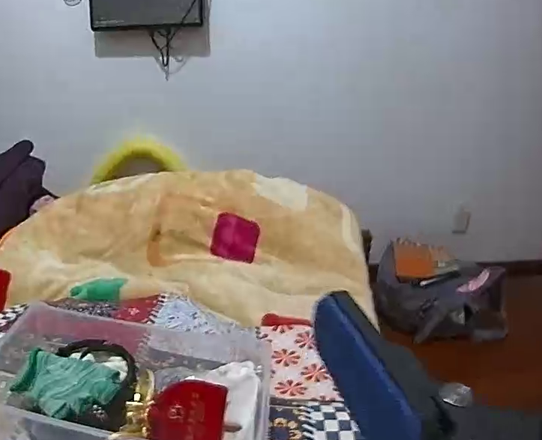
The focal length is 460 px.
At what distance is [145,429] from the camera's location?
343 millimetres

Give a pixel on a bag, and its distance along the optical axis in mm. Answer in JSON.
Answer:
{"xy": [441, 289], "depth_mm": 1437}

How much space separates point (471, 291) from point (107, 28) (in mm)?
1485

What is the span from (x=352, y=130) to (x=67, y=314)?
1367mm

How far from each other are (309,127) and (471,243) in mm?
875

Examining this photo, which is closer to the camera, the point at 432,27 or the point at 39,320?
the point at 39,320

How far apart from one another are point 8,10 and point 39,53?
0.713ft

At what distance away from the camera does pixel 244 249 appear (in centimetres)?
84.7

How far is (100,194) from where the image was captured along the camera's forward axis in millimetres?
910

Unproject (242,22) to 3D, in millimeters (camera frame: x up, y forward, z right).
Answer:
(666, 1482, -71)

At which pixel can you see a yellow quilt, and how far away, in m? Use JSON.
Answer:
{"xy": [186, 229], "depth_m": 0.846}

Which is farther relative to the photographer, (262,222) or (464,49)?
(464,49)

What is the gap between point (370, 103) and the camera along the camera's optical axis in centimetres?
161.3

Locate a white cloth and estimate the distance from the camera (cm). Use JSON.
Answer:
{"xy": [242, 383], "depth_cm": 39.9}

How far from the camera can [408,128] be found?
165.2 centimetres

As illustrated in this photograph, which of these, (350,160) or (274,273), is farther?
(350,160)

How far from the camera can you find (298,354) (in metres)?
0.644

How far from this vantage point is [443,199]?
1.765 m

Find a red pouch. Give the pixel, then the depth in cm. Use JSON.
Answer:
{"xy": [190, 413], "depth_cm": 34.9}

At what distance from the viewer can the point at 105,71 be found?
4.986 ft

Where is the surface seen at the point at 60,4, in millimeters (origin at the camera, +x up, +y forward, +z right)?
(782, 1410, -724)
